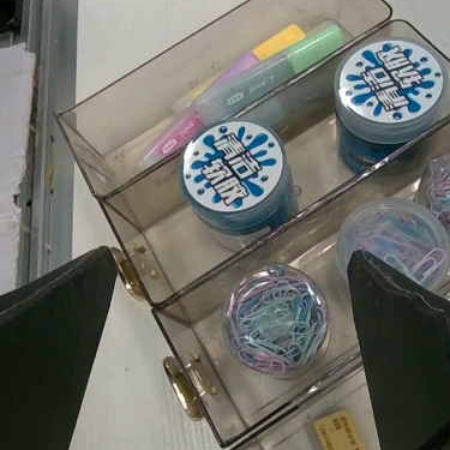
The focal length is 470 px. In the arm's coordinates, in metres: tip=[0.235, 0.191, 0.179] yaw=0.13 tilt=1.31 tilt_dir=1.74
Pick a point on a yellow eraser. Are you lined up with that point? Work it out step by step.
Yellow eraser: pixel (339, 436)
Spot straight below the gripper: (270, 326)
Error right in the image ~ 0.033 m
Error up in the image ~ -0.054 m
Image right, in the arm's axes = (cos(yaw), sin(yaw)) = (cos(0.13), sin(0.13)) = (0.992, 0.130)
Image up, in the arm's axes = (-sin(yaw), cos(yaw)) = (-0.130, 0.992)
Move = error right * image right + error up * image up = 0.033 * (0.992, 0.130) + (-0.054) * (-0.130, 0.992) = (0.040, -0.049) m
Goal = tip + move = (0.235, 0.191) + (0.040, -0.049) = (0.275, 0.142) m
Length of the move = sqrt(0.040**2 + (-0.049)**2) = 0.063 m
Lined up (within 0.02 m)? 0.063 >= 0.02, so no
